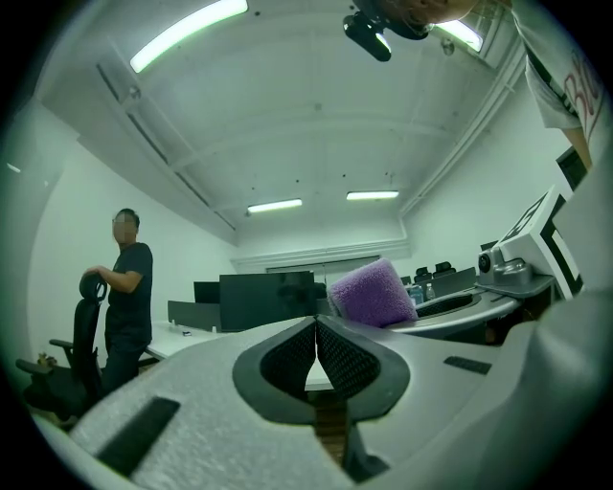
quick q: the cloth seen at (374, 293) under 5 centimetres from the cam?
=> Nope
Give me the depth of the spot at (247, 156). No need to be exact.
=> 235 centimetres
What is the range offset of the spot at (336, 228) behind the spot at (369, 337)? No need to be exact.
=> 386 centimetres
